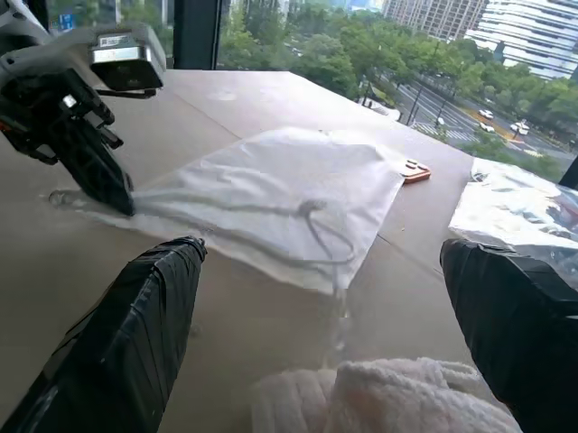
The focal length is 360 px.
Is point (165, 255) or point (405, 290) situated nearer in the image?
point (165, 255)

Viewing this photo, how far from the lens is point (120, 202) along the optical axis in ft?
0.876

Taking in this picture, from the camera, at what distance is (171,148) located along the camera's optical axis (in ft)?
1.238

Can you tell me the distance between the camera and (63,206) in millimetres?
271

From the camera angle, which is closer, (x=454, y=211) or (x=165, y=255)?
(x=165, y=255)

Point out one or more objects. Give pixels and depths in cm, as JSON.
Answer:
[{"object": "towel", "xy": [387, 396], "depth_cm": 14.0}, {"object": "bag", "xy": [270, 194], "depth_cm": 32.5}, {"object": "fabric", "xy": [312, 222], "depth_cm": 30.9}]

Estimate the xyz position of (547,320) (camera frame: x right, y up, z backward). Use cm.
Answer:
(4.5, -1.8, -6.2)

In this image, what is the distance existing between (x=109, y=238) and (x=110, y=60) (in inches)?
4.65

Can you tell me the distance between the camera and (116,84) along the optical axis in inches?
9.19

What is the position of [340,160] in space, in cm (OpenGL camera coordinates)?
(6.1, 6.4, -39.7)

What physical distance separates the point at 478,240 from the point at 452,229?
0.026m

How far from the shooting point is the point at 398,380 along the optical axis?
5.70 inches

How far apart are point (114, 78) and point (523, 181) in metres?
0.411

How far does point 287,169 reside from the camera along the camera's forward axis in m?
0.362

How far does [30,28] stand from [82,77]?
6.2cm

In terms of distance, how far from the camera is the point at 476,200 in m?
0.375

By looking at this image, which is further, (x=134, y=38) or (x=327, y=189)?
(x=327, y=189)

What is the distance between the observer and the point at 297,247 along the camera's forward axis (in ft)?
0.926
